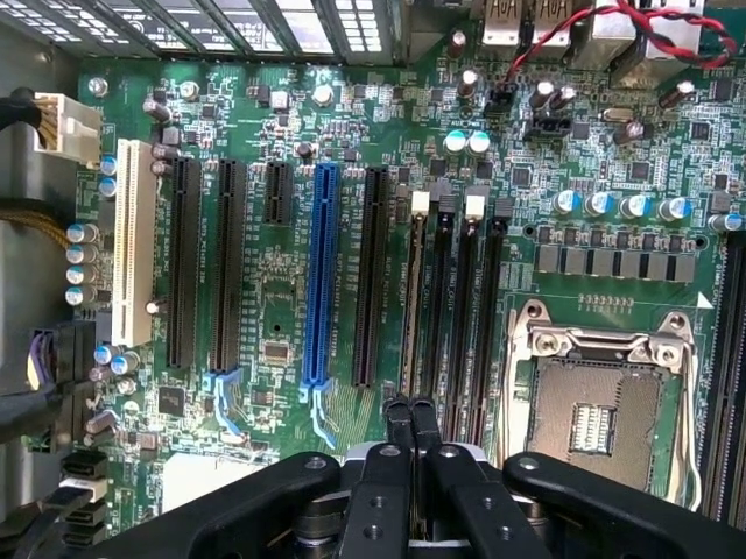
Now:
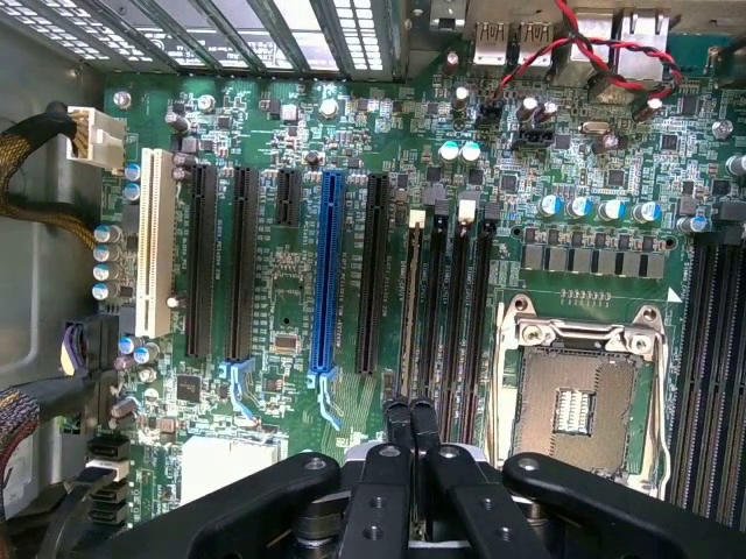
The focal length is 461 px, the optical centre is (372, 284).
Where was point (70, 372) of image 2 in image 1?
[35, 386]
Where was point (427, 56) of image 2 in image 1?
[430, 37]
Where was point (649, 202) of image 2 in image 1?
[678, 197]
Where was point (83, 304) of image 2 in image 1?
[55, 309]
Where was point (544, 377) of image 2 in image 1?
[560, 391]
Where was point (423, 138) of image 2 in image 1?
[426, 127]
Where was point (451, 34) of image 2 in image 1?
[458, 11]
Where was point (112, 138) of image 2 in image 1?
[85, 128]
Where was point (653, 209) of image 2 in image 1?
[682, 205]
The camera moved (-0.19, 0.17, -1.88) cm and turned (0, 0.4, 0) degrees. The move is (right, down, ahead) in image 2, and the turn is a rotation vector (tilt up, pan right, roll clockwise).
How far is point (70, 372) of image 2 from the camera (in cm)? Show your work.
In image 1: (35, 386)
Lens distortion: small
Without the rotation = (35, 386) rotated by (0, -0.4, 0) degrees = (30, 387)
Disparity in x = 30 - 70 = -40 px
Pixels from centre = 30 - 372 = -342 px
Depth = (focal length * move right - pixels from centre * move ahead) / disparity = (461 * (-0.19) - (-342) * (-1.88)) / (-40) = (-87.59 - 642.96) / (-40) = -730.55 / (-40) = 18.3 cm
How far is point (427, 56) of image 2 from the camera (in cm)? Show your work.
In image 1: (430, 37)
Lens distortion: small
Without the rotation = (430, 37) rotated by (0, -0.4, 0) degrees = (427, 37)
Disparity in y = 37 - 56 = -19 px
Pixels from centre = 37 - 284 = -247 px
Depth = (focal length * move down - pixels from centre * move ahead) / disparity = (461 * 0.17 - (-247) * (-1.88)) / (-19) = (78.37 - 464.36) / (-19) = -385.99 / (-19) = 20.3 cm
